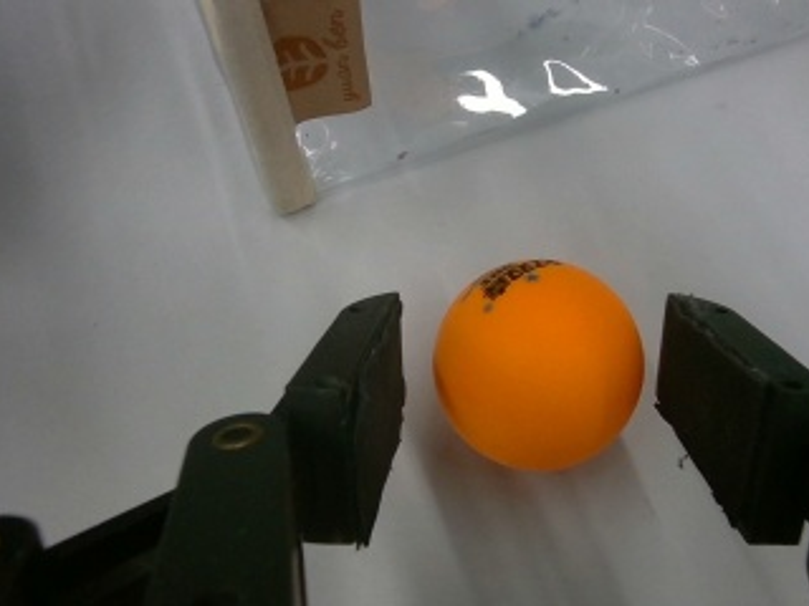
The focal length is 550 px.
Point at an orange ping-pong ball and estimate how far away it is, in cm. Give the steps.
Position in the image: (539, 364)
Edges: (538, 261), (538, 470)
Apparent size = 470 − 261 = 209 px
Real size ≈ 3.7 cm
Depth = focal length × real size ÷ apparent size = 550 × 3.7 ÷ 209 = 9.7 cm
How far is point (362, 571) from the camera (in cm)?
11.0
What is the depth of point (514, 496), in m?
0.116
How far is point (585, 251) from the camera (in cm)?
13.7
